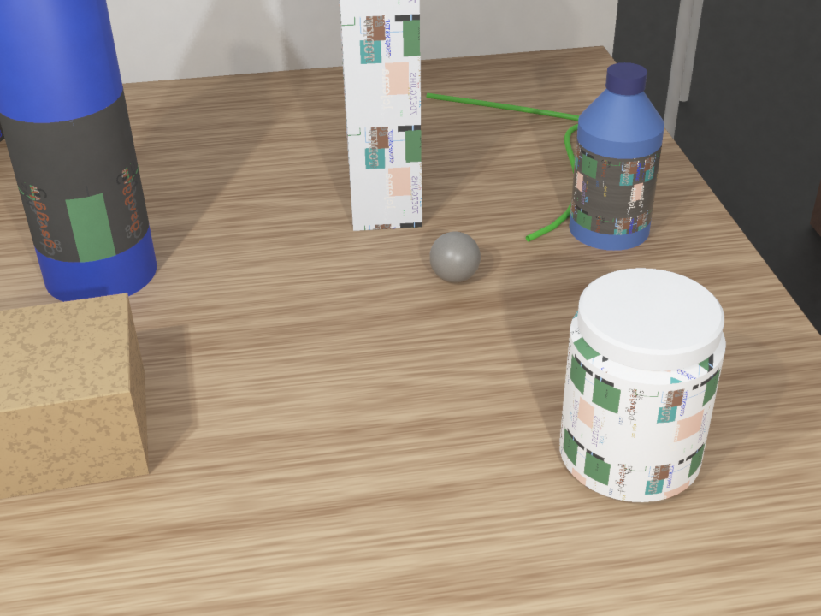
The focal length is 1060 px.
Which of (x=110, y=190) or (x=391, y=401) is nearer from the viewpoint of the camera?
(x=391, y=401)

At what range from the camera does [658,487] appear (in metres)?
0.63

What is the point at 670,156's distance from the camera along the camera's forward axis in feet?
3.25

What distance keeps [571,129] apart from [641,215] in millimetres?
200

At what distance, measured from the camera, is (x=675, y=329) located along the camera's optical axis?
1.934 feet

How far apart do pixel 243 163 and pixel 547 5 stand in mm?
398

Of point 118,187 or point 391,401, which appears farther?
point 118,187

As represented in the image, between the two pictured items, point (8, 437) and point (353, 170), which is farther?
point (353, 170)

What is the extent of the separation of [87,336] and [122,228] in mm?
145

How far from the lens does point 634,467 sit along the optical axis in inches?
24.50

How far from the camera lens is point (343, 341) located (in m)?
0.78

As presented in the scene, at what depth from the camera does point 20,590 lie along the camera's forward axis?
0.60m

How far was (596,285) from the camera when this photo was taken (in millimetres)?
624

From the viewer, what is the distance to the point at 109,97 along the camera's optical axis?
74.3cm

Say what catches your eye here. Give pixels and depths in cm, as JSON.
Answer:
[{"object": "bottle", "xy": [617, 163], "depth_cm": 81.9}]

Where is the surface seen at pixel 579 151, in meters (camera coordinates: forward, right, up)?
(0.840, 0.133, 0.123)

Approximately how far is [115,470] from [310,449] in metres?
0.12

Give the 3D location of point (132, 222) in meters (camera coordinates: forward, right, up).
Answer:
(0.801, -0.210, 0.064)
